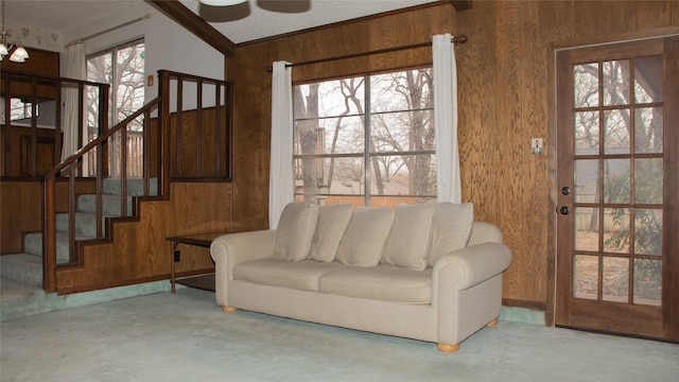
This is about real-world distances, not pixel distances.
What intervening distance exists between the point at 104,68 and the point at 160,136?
322 centimetres

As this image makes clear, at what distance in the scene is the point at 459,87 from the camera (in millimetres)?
4203

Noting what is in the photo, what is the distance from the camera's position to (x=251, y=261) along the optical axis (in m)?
4.20

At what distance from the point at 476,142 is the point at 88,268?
340 centimetres

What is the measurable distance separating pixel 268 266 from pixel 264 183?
1686 mm

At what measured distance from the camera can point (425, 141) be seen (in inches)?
191

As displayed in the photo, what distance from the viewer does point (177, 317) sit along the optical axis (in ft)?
13.3

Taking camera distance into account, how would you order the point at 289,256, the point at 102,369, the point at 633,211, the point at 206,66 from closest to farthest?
1. the point at 102,369
2. the point at 633,211
3. the point at 289,256
4. the point at 206,66

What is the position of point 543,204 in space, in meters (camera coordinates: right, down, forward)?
(1.49, 0.10, 3.85)

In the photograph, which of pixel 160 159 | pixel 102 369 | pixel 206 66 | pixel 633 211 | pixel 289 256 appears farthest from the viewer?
pixel 206 66

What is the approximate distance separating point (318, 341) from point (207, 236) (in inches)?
82.3

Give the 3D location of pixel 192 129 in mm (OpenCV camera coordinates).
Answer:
(-1711, -710, 6133)

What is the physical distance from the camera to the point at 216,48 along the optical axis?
567 cm

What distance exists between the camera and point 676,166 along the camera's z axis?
3.38 meters

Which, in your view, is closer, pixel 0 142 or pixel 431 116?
pixel 431 116

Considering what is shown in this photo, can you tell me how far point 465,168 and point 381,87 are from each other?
3.88 feet

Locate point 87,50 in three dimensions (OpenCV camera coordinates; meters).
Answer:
(-3.67, -2.05, 7.67)

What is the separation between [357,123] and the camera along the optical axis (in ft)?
16.4

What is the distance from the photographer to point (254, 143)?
18.4 ft

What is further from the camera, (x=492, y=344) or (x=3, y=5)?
(x=3, y=5)

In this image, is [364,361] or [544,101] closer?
[364,361]

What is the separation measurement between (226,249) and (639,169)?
9.92 ft

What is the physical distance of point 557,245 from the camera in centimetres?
380
